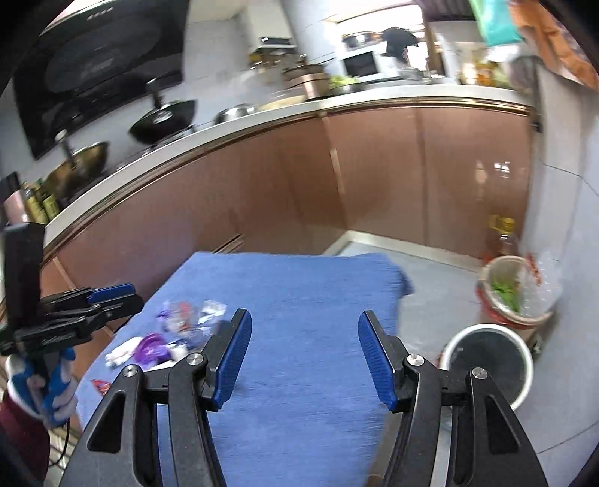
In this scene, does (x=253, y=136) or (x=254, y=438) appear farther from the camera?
(x=253, y=136)

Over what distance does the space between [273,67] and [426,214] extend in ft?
4.617

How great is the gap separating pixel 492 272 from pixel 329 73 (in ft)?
5.001

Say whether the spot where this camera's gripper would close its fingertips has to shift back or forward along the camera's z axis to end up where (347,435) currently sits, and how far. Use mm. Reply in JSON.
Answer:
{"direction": "forward", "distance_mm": 65}

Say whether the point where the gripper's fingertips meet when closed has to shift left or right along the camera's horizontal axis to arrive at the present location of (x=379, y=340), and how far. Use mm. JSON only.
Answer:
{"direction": "right", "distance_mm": 29}

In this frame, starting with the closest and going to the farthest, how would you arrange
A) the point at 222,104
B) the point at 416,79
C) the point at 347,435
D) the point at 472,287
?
the point at 347,435, the point at 472,287, the point at 416,79, the point at 222,104

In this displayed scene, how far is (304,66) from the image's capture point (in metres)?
1.037

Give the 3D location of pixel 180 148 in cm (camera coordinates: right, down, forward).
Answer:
(-36.2, -30.9, 55.3)

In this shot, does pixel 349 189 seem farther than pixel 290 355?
Yes

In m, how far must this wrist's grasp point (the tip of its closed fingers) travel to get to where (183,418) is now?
0.090

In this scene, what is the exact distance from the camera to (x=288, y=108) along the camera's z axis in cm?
79.1

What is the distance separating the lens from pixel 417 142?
745 mm

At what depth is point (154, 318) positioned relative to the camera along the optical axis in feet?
1.476

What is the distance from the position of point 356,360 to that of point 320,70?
1533 mm

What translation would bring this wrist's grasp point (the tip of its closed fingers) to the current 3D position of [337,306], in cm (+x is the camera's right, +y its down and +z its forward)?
(5.1, 4.6, 22.9)

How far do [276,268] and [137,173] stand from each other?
1.543 ft

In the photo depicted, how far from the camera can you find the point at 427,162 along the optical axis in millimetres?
767

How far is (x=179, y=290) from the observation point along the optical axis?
0.520 m

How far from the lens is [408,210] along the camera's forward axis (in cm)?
95.7

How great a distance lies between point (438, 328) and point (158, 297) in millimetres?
936

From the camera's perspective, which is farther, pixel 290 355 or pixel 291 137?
pixel 291 137

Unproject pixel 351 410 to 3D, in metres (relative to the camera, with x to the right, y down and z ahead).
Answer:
(0.055, 0.179, 0.219)

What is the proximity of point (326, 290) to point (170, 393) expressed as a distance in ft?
1.152

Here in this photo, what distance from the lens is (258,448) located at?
19.8 centimetres

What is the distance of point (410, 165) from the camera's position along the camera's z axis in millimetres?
824

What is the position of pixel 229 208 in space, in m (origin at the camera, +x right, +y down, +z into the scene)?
(-0.252, -0.156, 0.740)

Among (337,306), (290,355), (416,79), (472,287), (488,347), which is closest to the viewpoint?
(290,355)
